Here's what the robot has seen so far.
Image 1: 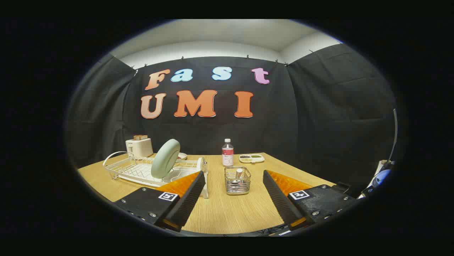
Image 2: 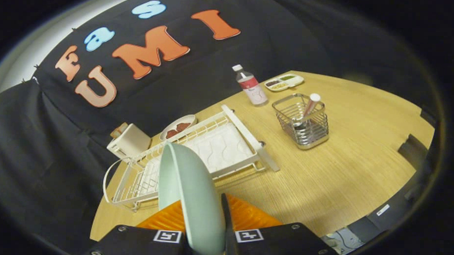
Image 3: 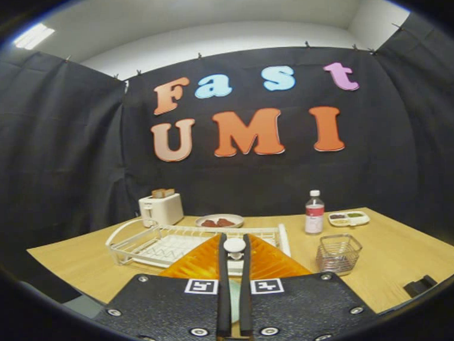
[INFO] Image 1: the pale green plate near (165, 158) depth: 290 mm.
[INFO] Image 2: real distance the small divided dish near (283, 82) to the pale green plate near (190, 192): 631 mm.
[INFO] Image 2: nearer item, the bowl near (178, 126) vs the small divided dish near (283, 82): The small divided dish.
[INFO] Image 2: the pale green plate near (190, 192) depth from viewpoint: 92 mm.
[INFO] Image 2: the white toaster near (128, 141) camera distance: 603 mm.
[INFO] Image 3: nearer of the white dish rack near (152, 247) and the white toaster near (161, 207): The white dish rack.
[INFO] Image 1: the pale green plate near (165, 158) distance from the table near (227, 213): 238 mm.
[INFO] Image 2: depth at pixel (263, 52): 769 mm.
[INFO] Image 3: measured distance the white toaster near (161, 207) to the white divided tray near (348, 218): 746 mm.
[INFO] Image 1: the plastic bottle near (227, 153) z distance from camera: 589 mm.
